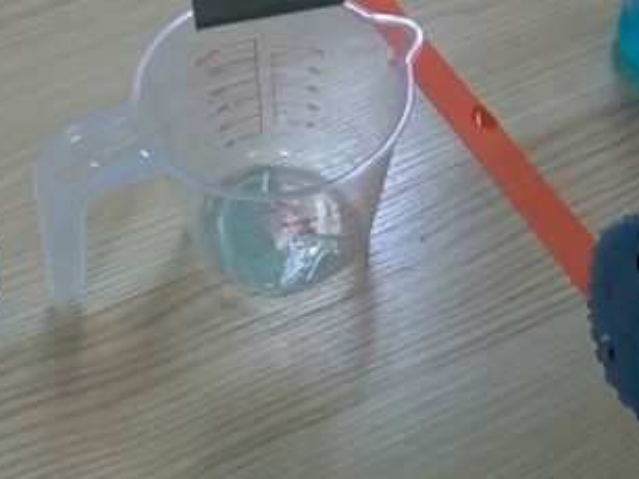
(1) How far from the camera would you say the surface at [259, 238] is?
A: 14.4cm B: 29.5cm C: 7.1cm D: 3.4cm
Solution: B
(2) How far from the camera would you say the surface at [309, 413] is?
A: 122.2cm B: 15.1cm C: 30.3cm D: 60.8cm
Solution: C
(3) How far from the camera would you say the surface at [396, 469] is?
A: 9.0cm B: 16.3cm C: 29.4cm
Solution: C
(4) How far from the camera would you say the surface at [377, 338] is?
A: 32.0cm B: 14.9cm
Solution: A
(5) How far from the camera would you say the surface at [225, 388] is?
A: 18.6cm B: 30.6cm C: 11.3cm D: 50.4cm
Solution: B
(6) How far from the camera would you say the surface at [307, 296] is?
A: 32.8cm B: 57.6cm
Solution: A
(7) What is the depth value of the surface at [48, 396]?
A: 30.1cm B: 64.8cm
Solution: A
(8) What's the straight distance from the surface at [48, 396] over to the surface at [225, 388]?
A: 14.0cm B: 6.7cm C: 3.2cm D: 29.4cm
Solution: B
